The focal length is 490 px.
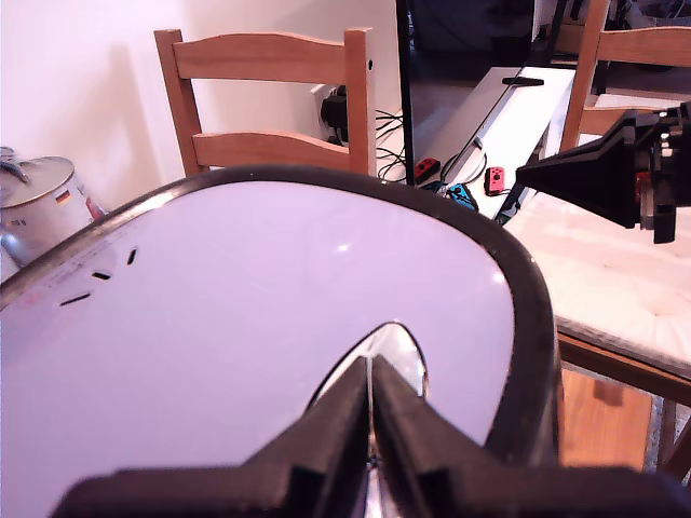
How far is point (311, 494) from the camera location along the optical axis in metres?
0.066

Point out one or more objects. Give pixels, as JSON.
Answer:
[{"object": "metal button", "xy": [402, 351]}]

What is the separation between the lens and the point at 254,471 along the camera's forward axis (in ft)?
0.191

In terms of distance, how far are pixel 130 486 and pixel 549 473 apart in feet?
0.157

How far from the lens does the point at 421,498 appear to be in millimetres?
73

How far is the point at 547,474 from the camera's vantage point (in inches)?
2.19

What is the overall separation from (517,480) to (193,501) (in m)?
0.036

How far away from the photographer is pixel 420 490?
7.3cm

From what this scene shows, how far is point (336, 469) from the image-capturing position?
0.082 metres

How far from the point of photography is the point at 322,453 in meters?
0.083

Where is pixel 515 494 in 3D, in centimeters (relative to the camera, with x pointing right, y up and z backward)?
(1.8, -2.6, -5.3)

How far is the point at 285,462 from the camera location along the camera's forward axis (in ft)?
0.264

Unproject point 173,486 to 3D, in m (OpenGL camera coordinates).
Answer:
(-0.020, -0.026, -0.056)
